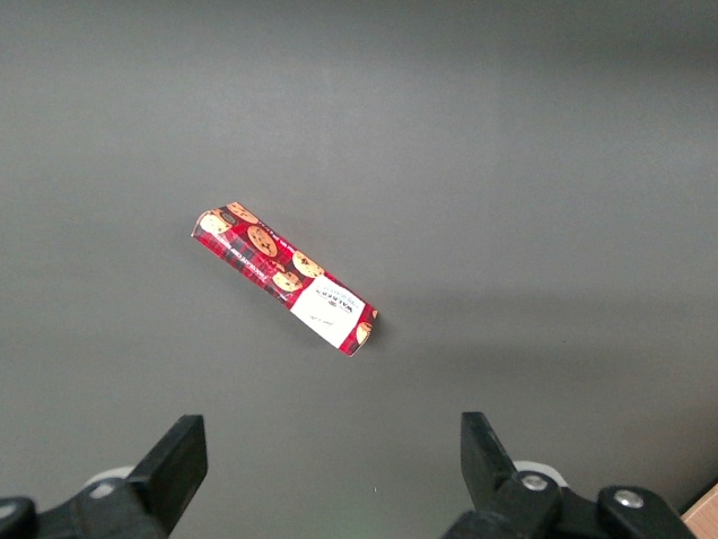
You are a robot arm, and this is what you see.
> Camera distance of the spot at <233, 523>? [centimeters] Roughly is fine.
About 66 centimeters.
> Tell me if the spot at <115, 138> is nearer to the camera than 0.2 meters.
No.
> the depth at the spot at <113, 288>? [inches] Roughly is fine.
About 23 inches.
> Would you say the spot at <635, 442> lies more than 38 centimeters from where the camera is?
Yes.
